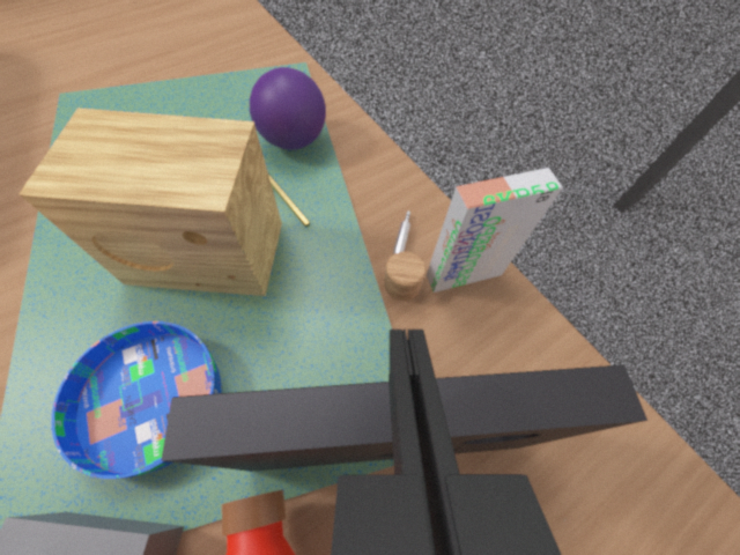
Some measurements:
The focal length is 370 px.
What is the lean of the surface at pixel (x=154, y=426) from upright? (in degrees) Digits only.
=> 90
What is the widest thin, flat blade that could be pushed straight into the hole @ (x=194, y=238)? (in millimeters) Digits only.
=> 14
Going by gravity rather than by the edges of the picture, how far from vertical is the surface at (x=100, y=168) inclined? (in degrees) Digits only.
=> 90
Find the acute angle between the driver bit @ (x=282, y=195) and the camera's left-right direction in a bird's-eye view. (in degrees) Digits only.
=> 53
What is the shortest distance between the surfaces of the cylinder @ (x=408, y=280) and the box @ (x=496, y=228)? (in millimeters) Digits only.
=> 7
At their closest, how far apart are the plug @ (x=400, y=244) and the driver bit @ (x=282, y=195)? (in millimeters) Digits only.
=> 72
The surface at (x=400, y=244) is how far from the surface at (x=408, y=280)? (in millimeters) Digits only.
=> 46
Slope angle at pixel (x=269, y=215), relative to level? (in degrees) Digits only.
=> 90
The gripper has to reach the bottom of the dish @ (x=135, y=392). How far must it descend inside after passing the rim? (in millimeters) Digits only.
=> 17
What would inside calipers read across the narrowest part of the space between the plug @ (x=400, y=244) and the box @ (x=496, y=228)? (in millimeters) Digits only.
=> 23
